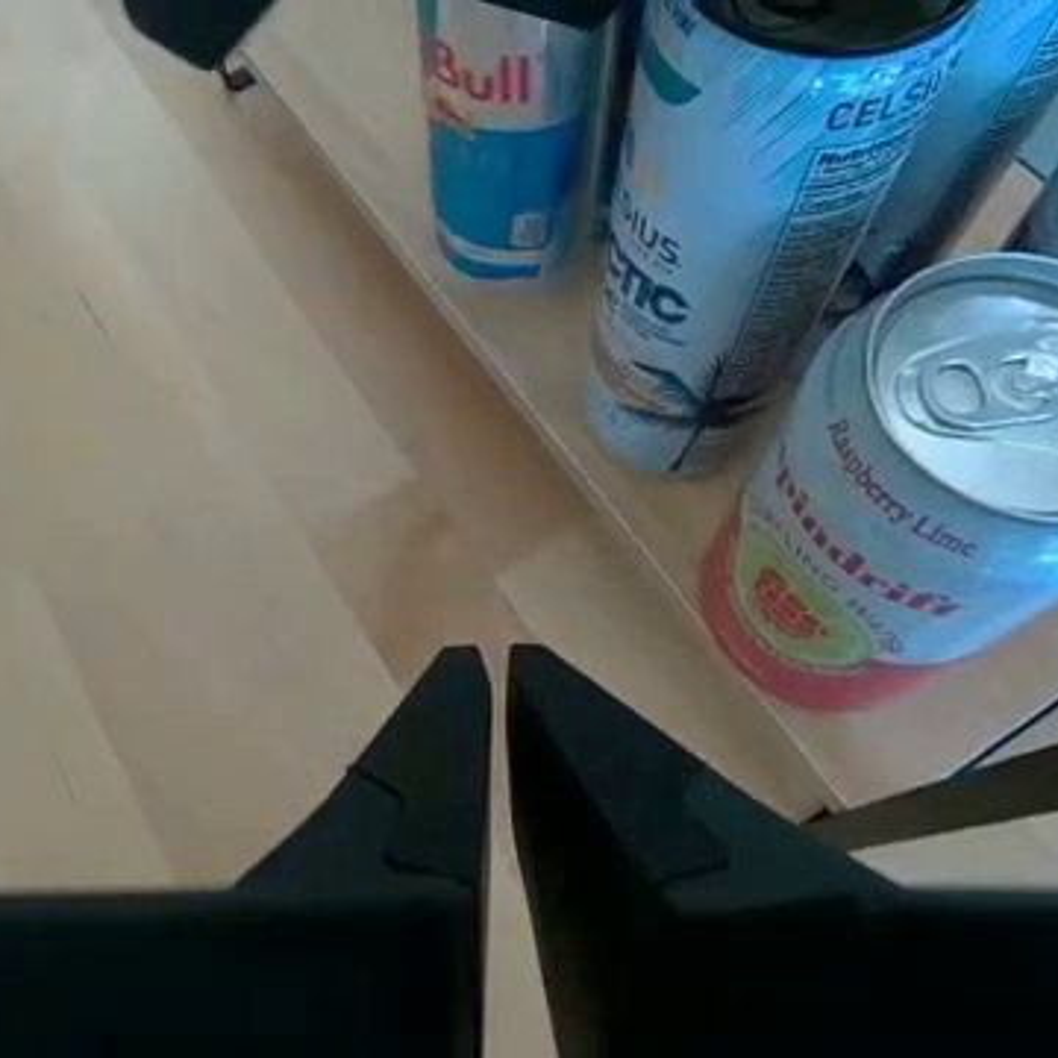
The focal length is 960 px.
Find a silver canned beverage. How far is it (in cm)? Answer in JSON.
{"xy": [959, 489], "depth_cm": 15.8}
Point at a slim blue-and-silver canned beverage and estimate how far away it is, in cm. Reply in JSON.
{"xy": [512, 72], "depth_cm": 24.3}
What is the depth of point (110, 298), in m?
0.398
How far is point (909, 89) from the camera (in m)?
0.163
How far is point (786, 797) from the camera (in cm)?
29.8
